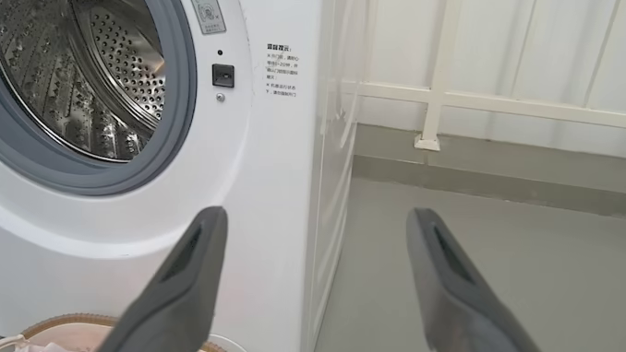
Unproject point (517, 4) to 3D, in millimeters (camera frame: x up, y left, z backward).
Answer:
(435, -514, -1125)

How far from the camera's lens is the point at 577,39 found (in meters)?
1.143

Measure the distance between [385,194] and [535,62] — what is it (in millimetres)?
535

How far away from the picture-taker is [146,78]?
79.5 cm

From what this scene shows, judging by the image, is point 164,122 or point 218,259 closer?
point 218,259

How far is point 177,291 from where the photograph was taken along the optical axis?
7.9cm

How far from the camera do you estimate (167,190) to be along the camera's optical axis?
49.9 cm

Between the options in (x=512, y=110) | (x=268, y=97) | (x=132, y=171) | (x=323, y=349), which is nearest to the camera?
(x=268, y=97)

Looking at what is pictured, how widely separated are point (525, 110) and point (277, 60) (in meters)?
0.955

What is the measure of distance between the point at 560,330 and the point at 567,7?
0.789 m

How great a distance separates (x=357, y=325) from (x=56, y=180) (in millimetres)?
506

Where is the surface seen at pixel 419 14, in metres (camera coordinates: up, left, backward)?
(0.422, -0.274, -1.159)

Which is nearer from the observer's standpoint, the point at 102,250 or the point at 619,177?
the point at 102,250

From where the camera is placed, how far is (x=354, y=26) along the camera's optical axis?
0.585 m

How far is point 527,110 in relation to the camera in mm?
1153

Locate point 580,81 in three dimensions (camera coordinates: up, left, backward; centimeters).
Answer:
(24.9, -70.1, -118.9)

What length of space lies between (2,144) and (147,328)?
0.573m

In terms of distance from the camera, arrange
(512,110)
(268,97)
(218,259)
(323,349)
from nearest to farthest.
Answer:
(218,259), (268,97), (323,349), (512,110)

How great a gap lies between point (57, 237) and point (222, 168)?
0.848 feet

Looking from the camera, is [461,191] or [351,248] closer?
[351,248]

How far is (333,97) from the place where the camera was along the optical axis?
0.474 meters

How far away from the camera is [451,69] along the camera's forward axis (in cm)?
122.4

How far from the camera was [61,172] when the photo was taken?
53.4 cm
